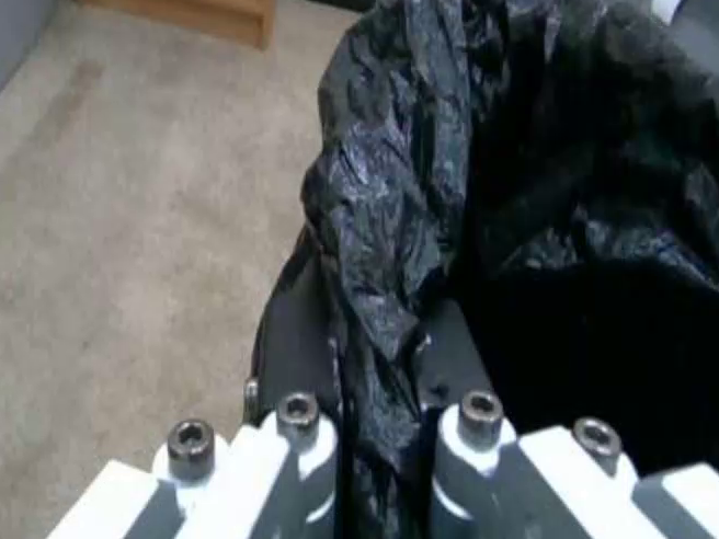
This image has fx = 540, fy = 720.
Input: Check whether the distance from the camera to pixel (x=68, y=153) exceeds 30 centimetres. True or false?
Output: True
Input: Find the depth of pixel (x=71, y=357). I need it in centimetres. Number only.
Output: 52.5
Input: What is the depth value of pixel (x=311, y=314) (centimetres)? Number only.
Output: 11.5
